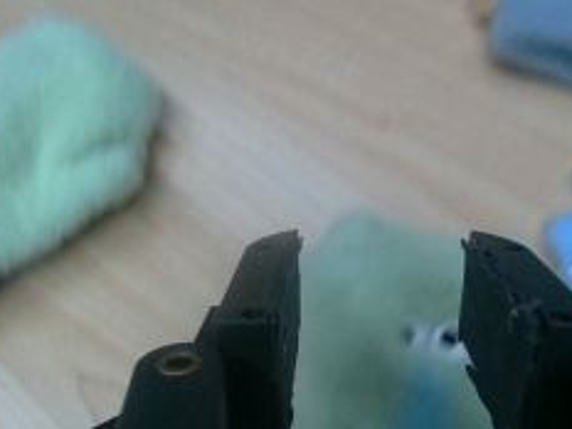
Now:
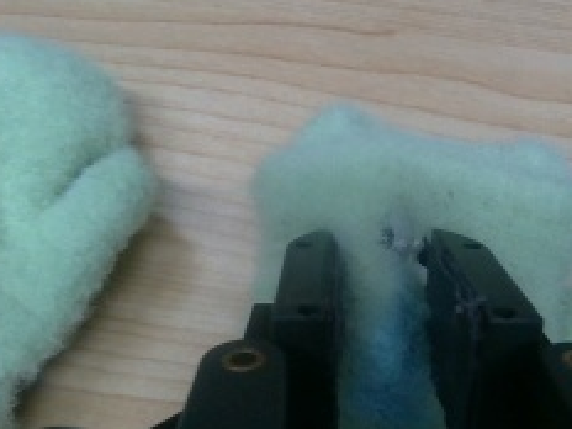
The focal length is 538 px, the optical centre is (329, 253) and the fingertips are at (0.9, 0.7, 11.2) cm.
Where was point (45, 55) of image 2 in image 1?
[112, 59]
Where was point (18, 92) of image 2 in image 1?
[81, 81]
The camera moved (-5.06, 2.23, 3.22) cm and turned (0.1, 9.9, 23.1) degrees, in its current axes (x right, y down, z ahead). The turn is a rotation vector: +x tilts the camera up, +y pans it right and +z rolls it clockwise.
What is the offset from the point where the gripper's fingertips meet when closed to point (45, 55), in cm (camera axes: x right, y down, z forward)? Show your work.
In image 1: (112, 59)
Lens distortion: small
Without the rotation = (112, 59) rotated by (-0.1, -9.9, -23.1) degrees = (-71, 171)
Parallax in x = -71 - 45 = -116 px
Pixels from centre = -71 - 329 = -400 px
Depth = (focal length * move right - pixels from centre * move ahead) / parallax = (538 * (-5.06) - (-400) * 3.22) / (-116) = (-2722.28 - (-1288)) / (-116) = -1434.28 / (-116) = 12.4 cm
Right of the camera = (x - centre x) * depth / focal length = (45 - 329) * 12.4 / 538 = -6.5 cm
Down from the camera = (y - centre y) * depth / focal length = (55 - 253) * 12.4 / 538 = -4.6 cm
Offset = (right, down, depth) - fingertips = (-6.5, -4.6, 12.4) - (0.9, 0.7, 11.2) = (-7.4, -5.3, 1.2) cm
Would the fingertips close on that exact spot? no
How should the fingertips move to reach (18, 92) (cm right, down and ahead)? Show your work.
In image 1: (81, 81)
Lens distortion: small
Without the rotation = (81, 81) rotated by (-0.1, -9.9, -23.1) degrees = (-96, 206)
Parallax in x = -96 - 18 = -114 px
Pixels from centre = -96 - 329 = -425 px
Depth = (focal length * move right - pixels from centre * move ahead) / parallax = (538 * (-5.06) - (-425) * 3.22) / (-114) = (-2722.28 - (-1368.5)) / (-114) = -1353.78 / (-114) = 11.9 cm
Right of the camera = (x - centre x) * depth / focal length = (18 - 329) * 11.9 / 538 = -6.9 cm
Down from the camera = (y - centre y) * depth / focal length = (92 - 253) * 11.9 / 538 = -3.6 cm
Offset = (right, down, depth) - fingertips = (-6.9, -3.6, 11.9) - (0.9, 0.7, 11.2) = (-7.8, -4.3, 0.7) cm
Would the fingertips close on that exact spot? no
